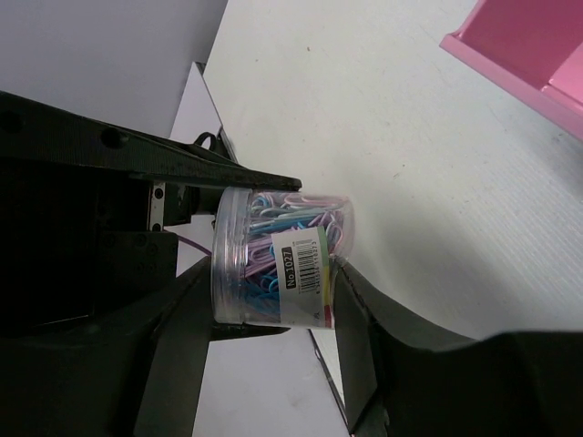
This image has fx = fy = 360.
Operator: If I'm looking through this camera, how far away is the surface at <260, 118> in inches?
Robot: about 20.0in
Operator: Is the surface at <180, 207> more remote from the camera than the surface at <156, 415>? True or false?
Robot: true
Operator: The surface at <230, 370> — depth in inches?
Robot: about 23.5in
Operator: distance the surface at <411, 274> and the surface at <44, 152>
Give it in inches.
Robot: about 10.8in
